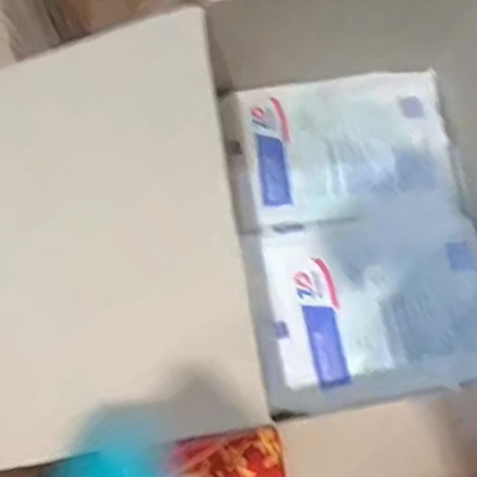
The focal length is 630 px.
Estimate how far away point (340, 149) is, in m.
0.489
